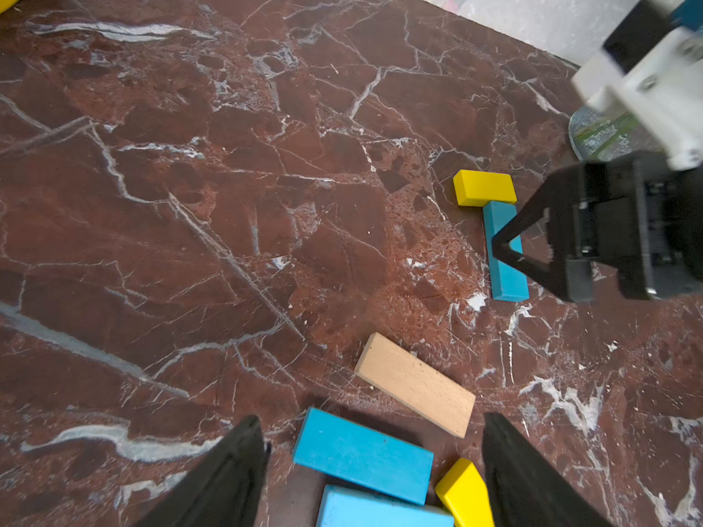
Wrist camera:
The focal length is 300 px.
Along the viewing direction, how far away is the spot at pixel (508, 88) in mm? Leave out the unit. 365
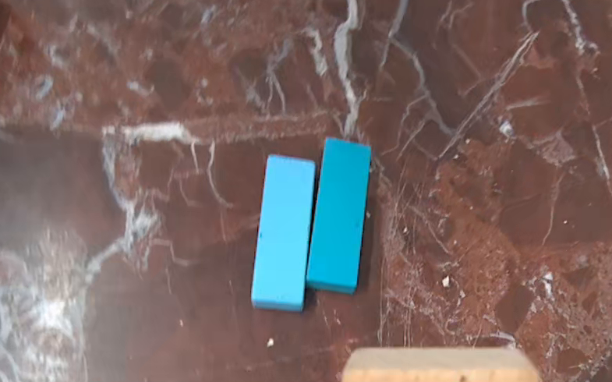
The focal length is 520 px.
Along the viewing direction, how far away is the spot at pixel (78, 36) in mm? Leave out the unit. 397
